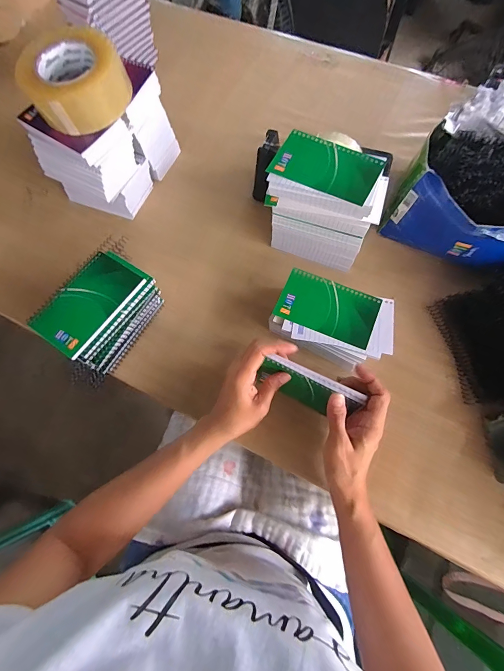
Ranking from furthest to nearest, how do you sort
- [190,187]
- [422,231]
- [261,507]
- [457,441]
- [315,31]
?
[315,31] → [190,187] → [261,507] → [422,231] → [457,441]

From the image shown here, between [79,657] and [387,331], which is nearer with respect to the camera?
[79,657]

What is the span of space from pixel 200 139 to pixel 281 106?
190 millimetres

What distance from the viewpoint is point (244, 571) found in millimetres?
325

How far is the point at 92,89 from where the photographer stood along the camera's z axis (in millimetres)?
422

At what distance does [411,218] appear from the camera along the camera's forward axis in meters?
0.474

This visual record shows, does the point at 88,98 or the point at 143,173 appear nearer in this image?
the point at 88,98

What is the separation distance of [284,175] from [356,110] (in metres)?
0.406

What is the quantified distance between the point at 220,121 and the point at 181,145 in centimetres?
10.7

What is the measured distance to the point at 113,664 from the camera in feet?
0.616

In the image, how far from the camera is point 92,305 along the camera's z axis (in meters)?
0.407

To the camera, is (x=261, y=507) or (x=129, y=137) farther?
(x=261, y=507)

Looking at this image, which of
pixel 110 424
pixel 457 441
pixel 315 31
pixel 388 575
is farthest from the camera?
pixel 315 31

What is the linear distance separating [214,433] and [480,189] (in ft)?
1.452

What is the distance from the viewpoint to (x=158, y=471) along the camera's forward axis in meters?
0.372

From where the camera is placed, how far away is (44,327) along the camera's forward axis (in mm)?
401

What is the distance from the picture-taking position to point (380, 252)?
53.5 centimetres

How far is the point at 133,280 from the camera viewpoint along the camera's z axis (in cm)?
41.4

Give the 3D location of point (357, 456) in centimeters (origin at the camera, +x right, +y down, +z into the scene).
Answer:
(10.9, 12.5, 33.3)

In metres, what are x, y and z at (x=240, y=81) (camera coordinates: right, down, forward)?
(-0.024, -0.549, 0.696)

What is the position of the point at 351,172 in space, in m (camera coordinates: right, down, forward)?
(0.124, -0.203, 0.401)

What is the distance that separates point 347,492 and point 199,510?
0.973 feet

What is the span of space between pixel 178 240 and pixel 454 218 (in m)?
0.411
